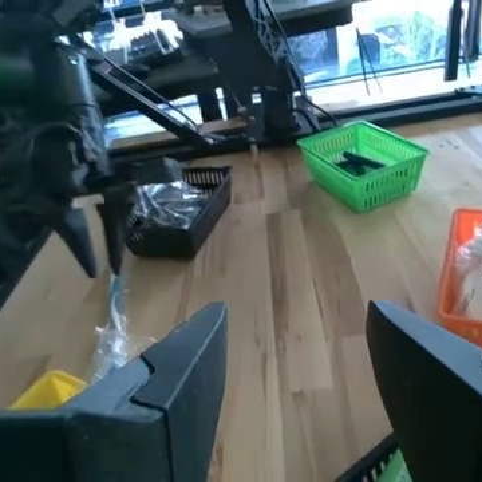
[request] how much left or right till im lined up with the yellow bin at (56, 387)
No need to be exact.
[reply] Left 16 centimeters
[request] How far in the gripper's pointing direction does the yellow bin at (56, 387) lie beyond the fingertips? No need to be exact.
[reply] ~16 centimeters
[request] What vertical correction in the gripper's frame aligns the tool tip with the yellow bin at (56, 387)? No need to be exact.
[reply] Down 16 centimeters
